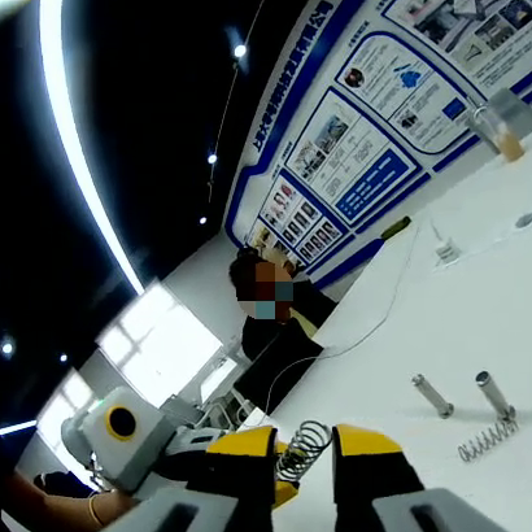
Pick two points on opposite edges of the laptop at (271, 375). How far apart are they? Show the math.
Physical size ≈ 21.4 cm
Edges: (250, 401), (305, 337)
Apparent size = √((305 - 250)² + (401 - 337)²) = 84 px
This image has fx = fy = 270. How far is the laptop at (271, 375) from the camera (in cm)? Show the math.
Distance = focal length × physical size / apparent size = 270 × 21.4 / 84 = 68.8 cm
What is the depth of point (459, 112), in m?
1.40
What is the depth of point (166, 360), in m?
4.22
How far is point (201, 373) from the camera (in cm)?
437.7
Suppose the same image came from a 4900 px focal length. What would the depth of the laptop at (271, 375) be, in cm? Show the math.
Distance = focal length × physical size / apparent size = 4900 × 21.4 / 84 = 1248.3 cm
